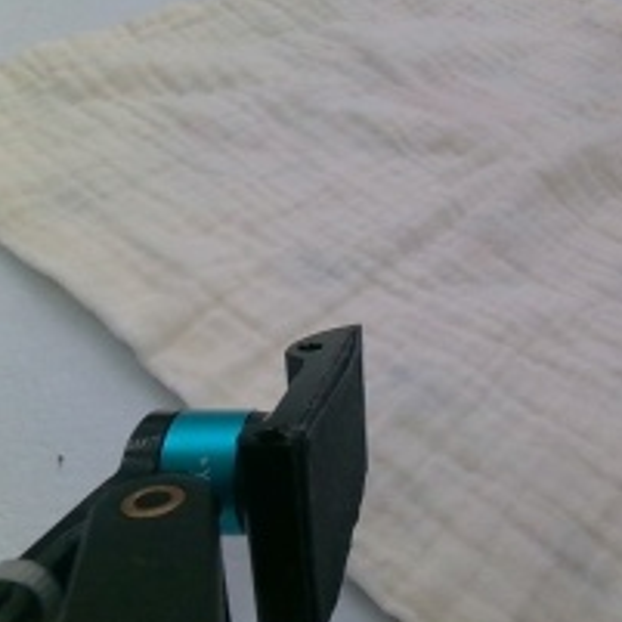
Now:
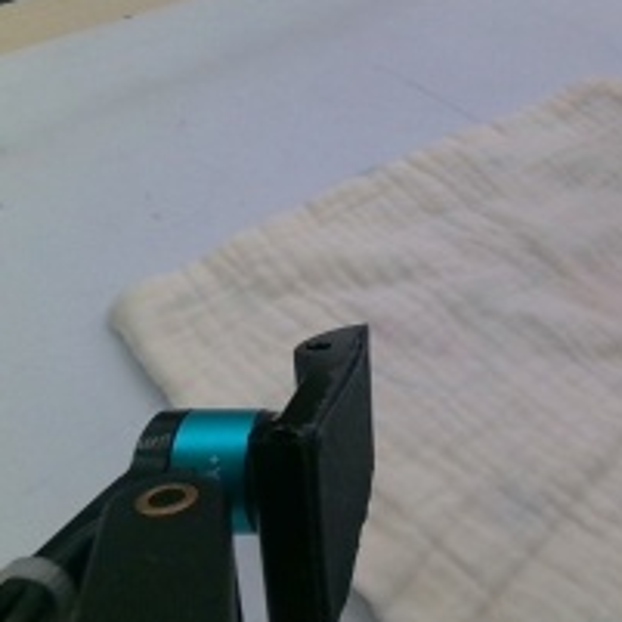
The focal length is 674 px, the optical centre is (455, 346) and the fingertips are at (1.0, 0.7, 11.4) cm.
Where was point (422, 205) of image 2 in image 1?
[254, 27]
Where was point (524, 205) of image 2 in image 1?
[364, 26]
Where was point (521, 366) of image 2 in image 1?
[341, 159]
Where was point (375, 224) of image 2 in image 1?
[201, 42]
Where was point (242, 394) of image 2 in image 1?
[30, 181]
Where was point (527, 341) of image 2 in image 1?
[351, 137]
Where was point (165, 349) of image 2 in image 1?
out of view
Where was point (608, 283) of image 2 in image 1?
[446, 91]
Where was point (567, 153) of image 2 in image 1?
out of view
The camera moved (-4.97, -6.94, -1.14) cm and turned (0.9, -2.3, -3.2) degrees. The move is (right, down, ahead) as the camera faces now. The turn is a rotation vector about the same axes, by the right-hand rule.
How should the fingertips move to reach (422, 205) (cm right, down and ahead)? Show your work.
Match in image 1: (254, 27)
Lens distortion: small
With the camera's turn undone = (254, 27) rotated by (-0.9, 2.3, 3.2) degrees = (302, 33)
Parallax in y = 33 − 205 = -172 px
Pixels from centre = 33 − 346 = -313 px
Depth = (focal length × move down − pixels from centre × move ahead) / parallax = (674 × (-6.94) − (-313) × (-1.14)) / (-172) = (-4677.56 − 356.82) / (-172) = -5034.38 / (-172) = 29.3 cm
Right of the camera = (x − centre x) × depth / focal length = (422 − 455) × 29.3 / 674 = -1.4 cm
Down from the camera = (y − centre y) × depth / focal length = (205 − 346) × 29.3 / 674 = -6.1 cm
Offset = (right, down, depth) − fingertips = (-1.4, -6.1, 29.3) − (1.0, 0.7, 11.4) = (-2.4, -6.8, 17.9) cm
Between the fingers? no
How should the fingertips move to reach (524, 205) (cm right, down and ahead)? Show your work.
Match in image 1: (364, 26)
Lens distortion: small
With the camera's turn undone = (364, 26) rotated by (-0.9, 2.3, 3.2) degrees = (409, 36)
Parallax in y = 36 − 205 = -169 px
Pixels from centre = 36 − 346 = -310 px
Depth = (focal length × move down − pixels from centre × move ahead) / parallax = (674 × (-6.94) − (-310) × (-1.14)) / (-169) = (-4677.56 − 353.4) / (-169) = -5030.96 / (-169) = 29.8 cm
Right of the camera = (x − centre x) × depth / focal length = (524 − 455) × 29.8 / 674 = 3.1 cm
Down from the camera = (y − centre y) × depth / focal length = (205 − 346) × 29.8 / 674 = -6.2 cm
Offset = (right, down, depth) − fingertips = (3.1, -6.2, 29.8) − (1.0, 0.7, 11.4) = (2.1, -6.9, 18.4) cm
Between the fingers? no
